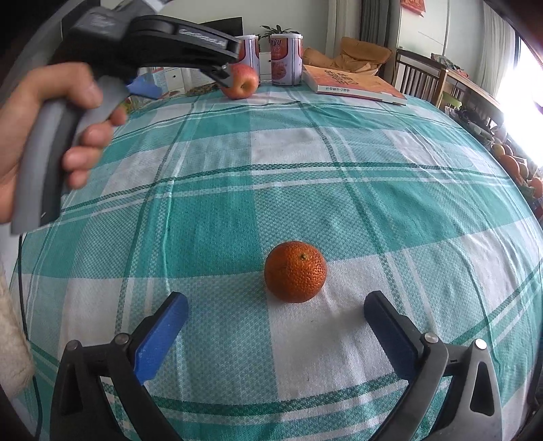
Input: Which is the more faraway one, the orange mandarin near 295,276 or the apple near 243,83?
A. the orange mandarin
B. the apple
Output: B
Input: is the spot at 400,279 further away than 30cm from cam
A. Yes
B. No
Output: B
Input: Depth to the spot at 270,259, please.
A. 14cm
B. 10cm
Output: B
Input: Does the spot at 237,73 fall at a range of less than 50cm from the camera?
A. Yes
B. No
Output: A
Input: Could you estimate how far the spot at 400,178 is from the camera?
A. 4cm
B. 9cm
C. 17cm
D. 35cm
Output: C
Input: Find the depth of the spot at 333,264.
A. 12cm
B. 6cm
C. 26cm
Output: A
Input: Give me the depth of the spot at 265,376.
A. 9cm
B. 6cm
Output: A
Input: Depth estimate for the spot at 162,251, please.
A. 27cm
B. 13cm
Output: B
